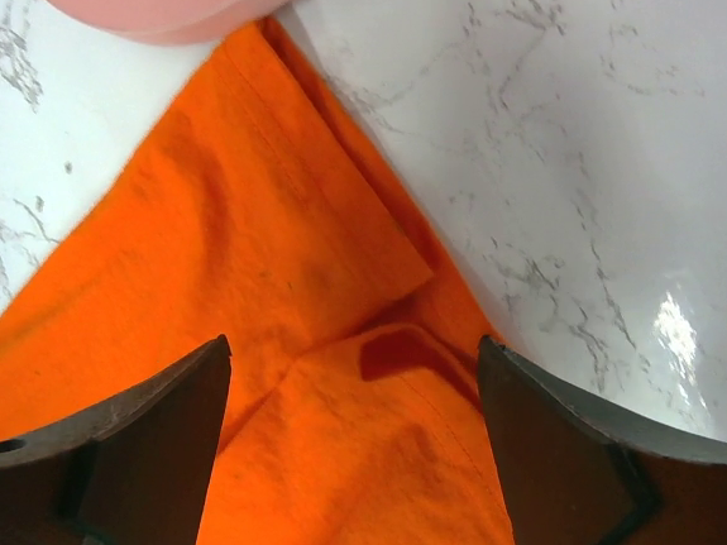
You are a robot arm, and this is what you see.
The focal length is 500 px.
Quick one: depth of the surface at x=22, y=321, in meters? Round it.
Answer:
0.24m
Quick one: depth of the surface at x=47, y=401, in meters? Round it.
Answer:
0.24m
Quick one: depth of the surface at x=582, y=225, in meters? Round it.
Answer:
0.14m
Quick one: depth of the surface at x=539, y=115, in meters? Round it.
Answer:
0.14m
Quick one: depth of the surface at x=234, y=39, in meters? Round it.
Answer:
0.16m
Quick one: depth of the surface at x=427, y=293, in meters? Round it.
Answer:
0.16m
